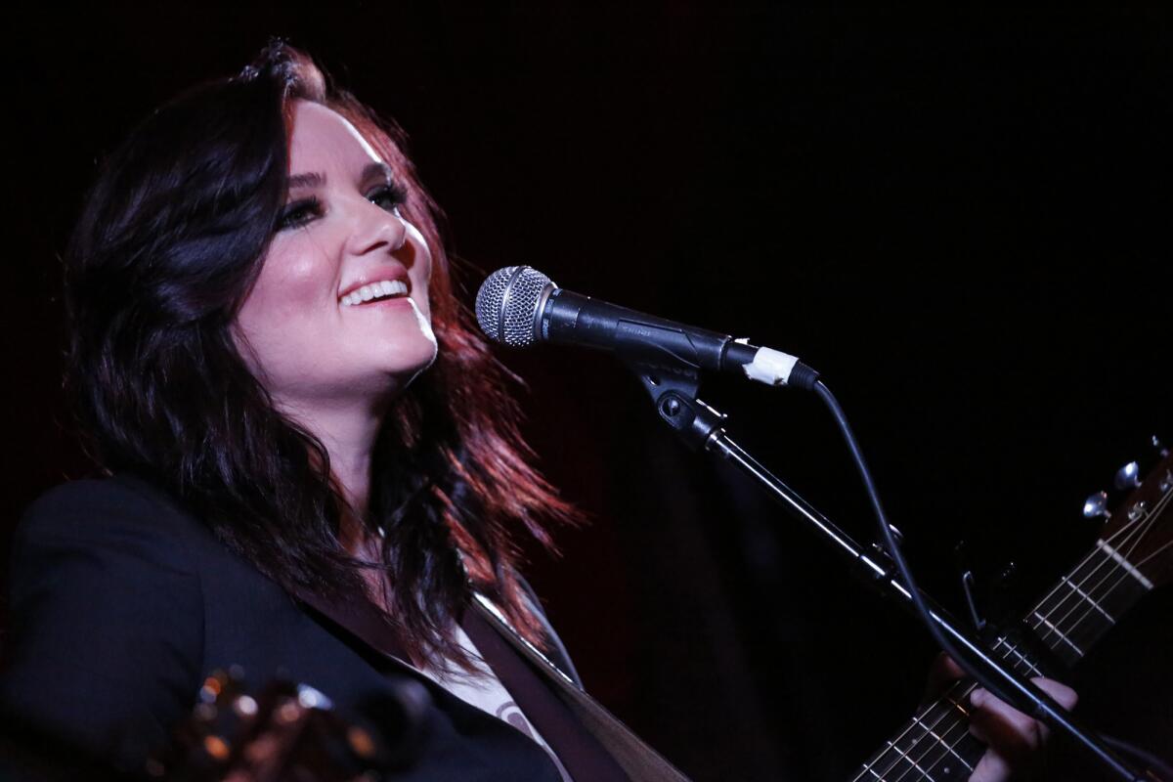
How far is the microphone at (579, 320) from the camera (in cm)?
490.4
